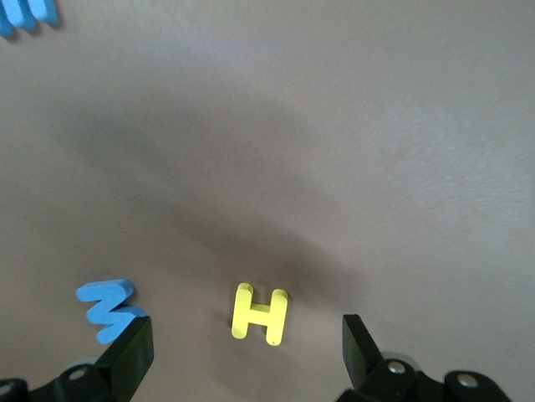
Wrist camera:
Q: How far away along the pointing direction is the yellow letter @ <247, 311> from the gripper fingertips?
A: 0.017 m
